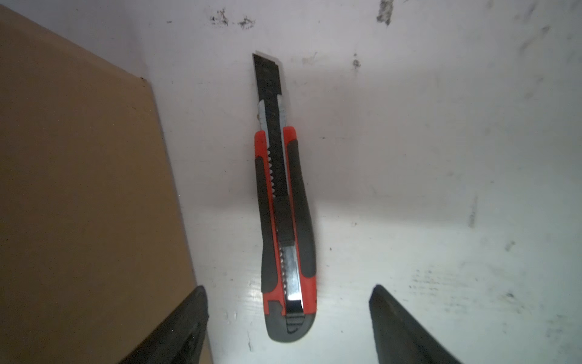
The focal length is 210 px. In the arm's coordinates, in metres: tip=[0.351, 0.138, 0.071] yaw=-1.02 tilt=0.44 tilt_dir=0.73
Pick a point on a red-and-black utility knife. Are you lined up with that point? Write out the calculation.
Red-and-black utility knife: at (288, 267)
Going straight down, the gripper lands at: (293, 254)
Gap right in the image ~ -0.004 m
Gap up in the image ~ -0.008 m
Image right, in the arm's axes = (cos(yaw), sin(yaw)) = (cos(-1.02), sin(-1.02)) = (0.523, -0.852)
Image up, in the arm's axes = (-sin(yaw), cos(yaw)) = (0.852, 0.523)
Move = gap right * image right + gap up * image up = -0.004 * (0.523, -0.852) + (-0.008) * (0.852, 0.523) = (-0.009, -0.001) m
Goal = tip + move = (0.351, 0.138) + (-0.009, -0.001) = (0.342, 0.137) m
Length of the move = sqrt((-0.009)**2 + (-0.001)**2) = 0.009 m
Lined up (within 0.02 m)? 0.009 < 0.02, so yes
